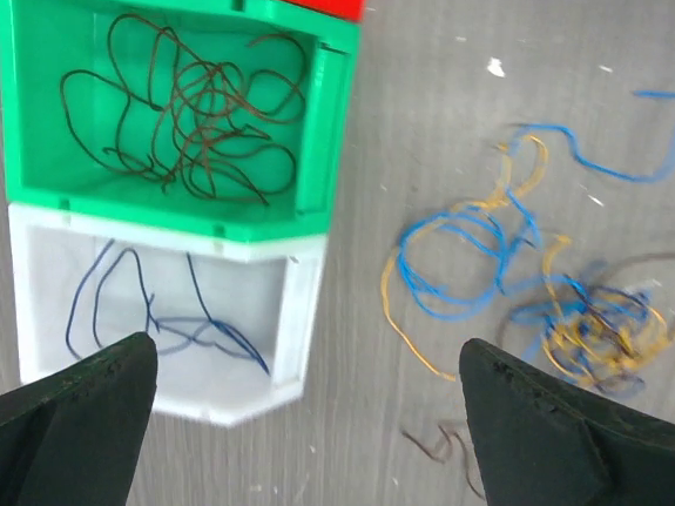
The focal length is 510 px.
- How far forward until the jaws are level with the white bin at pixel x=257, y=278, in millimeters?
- 155 mm
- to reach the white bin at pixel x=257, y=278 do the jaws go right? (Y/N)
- N
